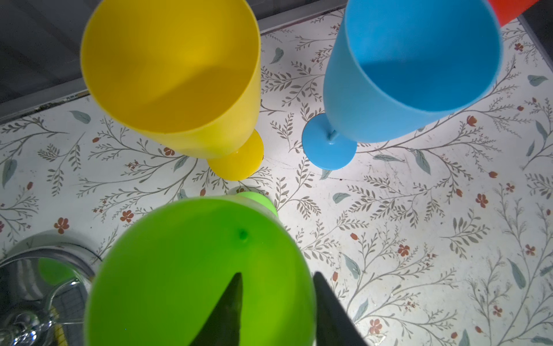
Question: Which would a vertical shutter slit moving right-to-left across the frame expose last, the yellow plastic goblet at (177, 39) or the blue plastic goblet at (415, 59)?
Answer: the yellow plastic goblet

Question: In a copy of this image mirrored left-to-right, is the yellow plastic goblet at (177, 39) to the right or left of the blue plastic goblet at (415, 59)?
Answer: right

